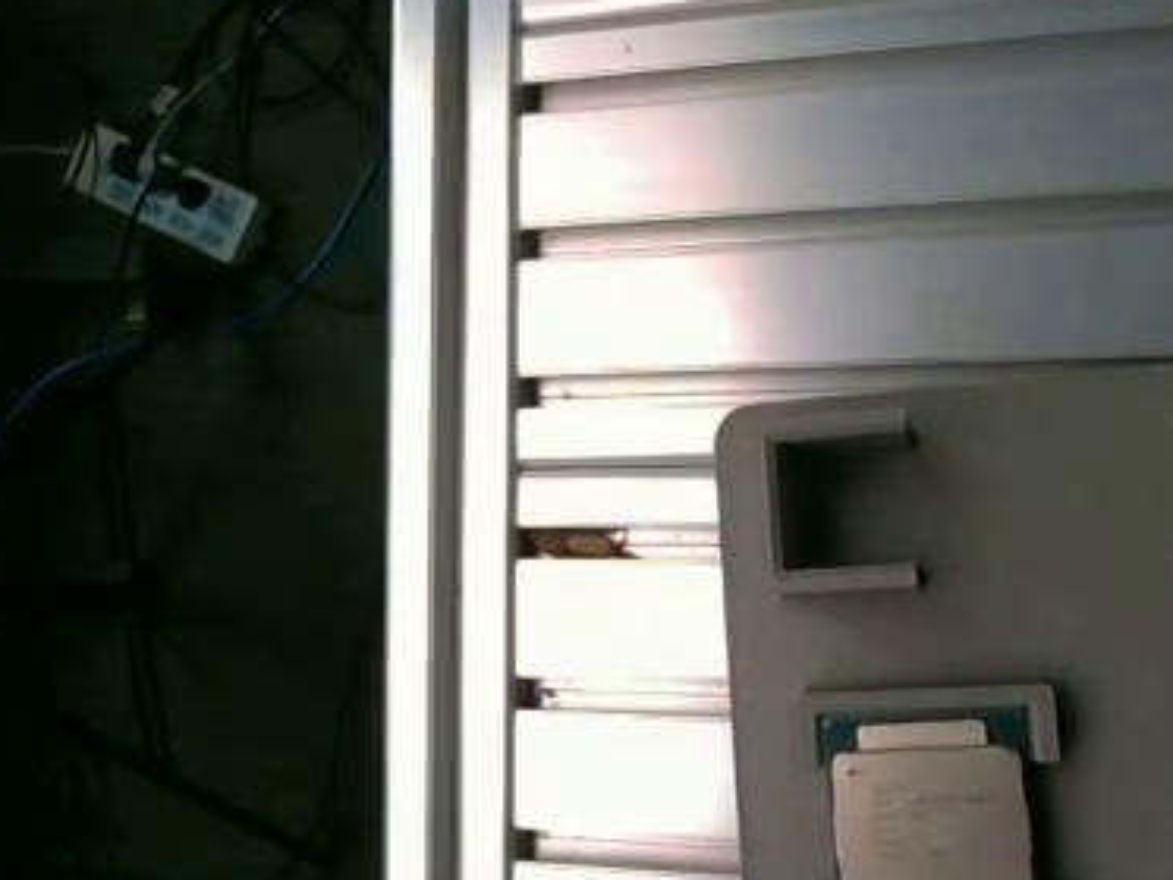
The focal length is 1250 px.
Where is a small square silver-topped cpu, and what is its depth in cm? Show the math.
Location: (929, 821)
Edges: (834, 837), (1026, 828)
Apparent size = √((1026 − 834)² + (837 − 828)²) = 192 px
True size ≈ 4.2 cm
Depth = focal length × true size ÷ apparent size = 1250 × 4.2 ÷ 192 = 27.3 cm
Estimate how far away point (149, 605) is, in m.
1.283
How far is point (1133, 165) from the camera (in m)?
0.288
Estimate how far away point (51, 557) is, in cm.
133.3
